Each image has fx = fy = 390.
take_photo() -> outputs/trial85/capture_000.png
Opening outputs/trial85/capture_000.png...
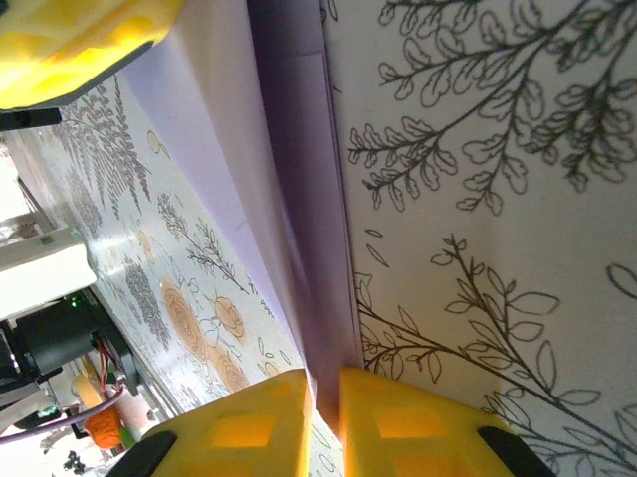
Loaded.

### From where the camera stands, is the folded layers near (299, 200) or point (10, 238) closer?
The folded layers near (299, 200), I think.

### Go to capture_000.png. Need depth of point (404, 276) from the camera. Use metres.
I'd estimate 0.069 m.

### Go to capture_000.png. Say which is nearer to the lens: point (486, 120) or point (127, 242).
Point (486, 120) is nearer.

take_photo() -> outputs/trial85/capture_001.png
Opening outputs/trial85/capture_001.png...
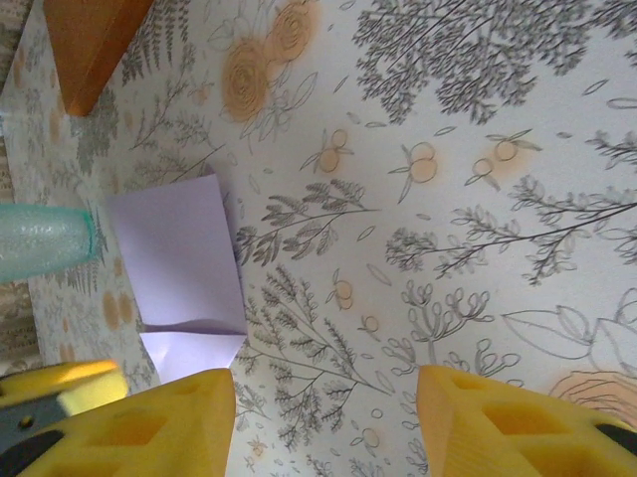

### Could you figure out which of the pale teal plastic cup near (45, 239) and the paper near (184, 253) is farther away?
The pale teal plastic cup is further away.

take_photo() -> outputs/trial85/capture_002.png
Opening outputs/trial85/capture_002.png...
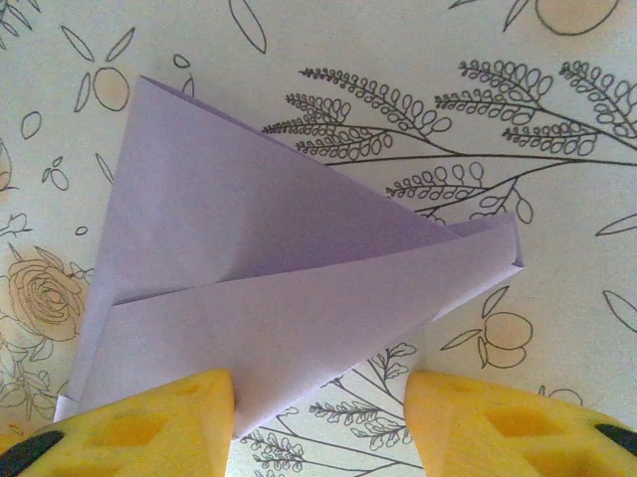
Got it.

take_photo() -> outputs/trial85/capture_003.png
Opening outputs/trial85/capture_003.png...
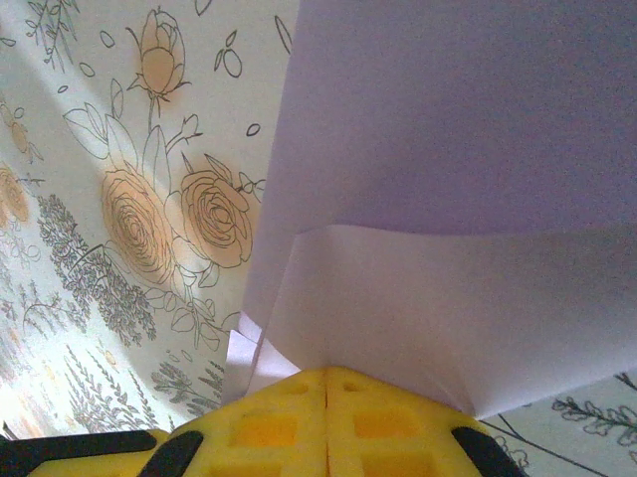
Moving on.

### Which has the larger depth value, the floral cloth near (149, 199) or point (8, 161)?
That would be point (8, 161).

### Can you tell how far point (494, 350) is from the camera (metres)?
0.065 m, roughly.

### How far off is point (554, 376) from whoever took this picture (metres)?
I'd say 0.061 m.

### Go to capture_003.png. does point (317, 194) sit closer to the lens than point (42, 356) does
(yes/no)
yes

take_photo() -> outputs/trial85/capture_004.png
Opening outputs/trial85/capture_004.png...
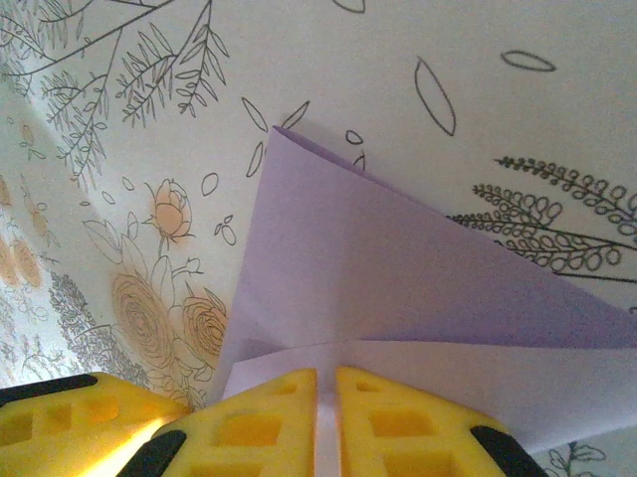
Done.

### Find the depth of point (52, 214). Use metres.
Close to 0.165 m.

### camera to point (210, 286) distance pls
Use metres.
About 0.113 m.

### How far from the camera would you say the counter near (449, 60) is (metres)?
Depth: 0.059 m.

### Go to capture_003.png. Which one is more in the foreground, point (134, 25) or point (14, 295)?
The nearer one is point (134, 25).

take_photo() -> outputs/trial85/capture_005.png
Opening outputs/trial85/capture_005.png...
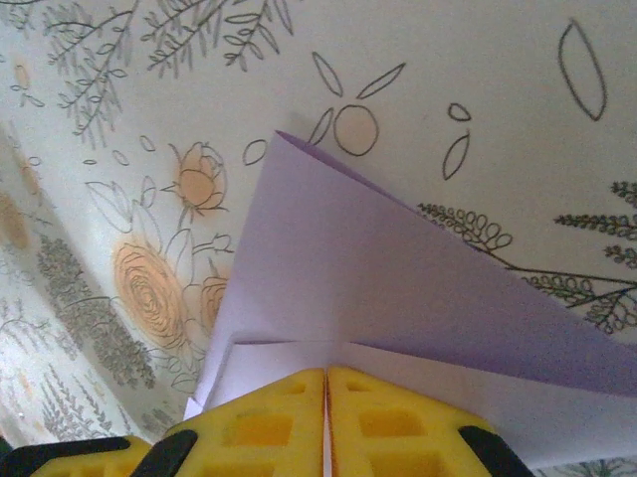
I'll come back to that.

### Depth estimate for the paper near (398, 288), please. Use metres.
Maybe 0.075 m.

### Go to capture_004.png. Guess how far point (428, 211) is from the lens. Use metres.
It's roughly 0.068 m from the lens.

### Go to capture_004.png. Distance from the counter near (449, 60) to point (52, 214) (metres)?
It comes to 0.172 m.

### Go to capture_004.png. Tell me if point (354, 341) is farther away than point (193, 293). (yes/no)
no

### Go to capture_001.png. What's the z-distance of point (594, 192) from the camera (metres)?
Point (594, 192) sits about 0.113 m away.

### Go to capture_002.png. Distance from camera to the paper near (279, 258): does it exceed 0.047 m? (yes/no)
yes

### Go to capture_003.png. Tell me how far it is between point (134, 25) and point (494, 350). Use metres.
Roughly 0.104 m.

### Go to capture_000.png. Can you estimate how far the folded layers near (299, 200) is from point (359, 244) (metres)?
I'd say 0.017 m.

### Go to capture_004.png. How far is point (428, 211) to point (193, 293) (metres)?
Just about 0.081 m.

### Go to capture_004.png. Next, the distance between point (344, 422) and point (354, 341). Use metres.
Straight line: 0.022 m.

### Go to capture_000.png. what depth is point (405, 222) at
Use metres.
I'd estimate 0.064 m.

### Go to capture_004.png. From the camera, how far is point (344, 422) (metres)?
0.065 m from the camera.

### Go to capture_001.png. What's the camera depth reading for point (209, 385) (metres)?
The camera is 0.080 m from point (209, 385).

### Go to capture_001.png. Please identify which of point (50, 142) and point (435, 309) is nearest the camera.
Point (435, 309) sits closer.

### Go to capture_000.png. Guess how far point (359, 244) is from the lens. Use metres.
Estimated at 0.075 m.

